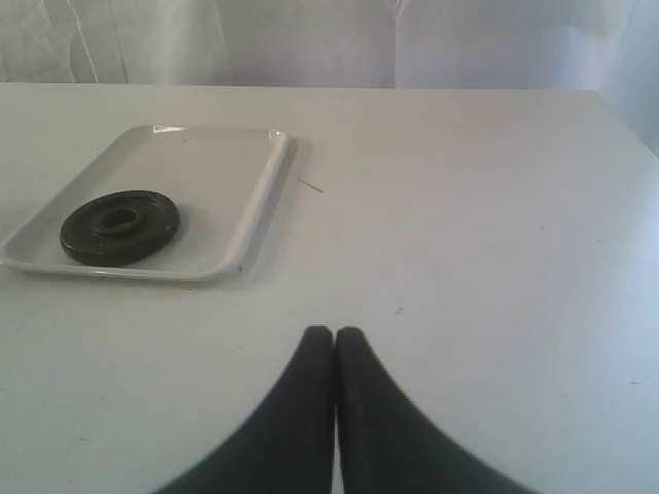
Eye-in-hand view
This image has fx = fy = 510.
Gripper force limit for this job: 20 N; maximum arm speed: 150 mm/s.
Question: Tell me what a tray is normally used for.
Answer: Holding or carrying items

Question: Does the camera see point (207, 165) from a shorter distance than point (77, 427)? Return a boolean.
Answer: false

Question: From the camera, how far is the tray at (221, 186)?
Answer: 463 mm

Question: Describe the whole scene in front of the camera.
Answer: A pale tabletop fills most of the view, with a shallow white tray on the left holding a round black object with a raised ring in its middle. Translucent, plastic-like sheeting hangs behind the table. Two dark gripper fingers reach in from the bottom edge.

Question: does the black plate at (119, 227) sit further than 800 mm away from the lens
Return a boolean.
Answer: false

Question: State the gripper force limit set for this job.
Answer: The gripper force limit is 20 N.

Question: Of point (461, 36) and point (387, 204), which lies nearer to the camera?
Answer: point (387, 204)

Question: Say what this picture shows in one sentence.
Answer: A dark two-fingered gripper points over a light table where a round black object sits in a white tray.

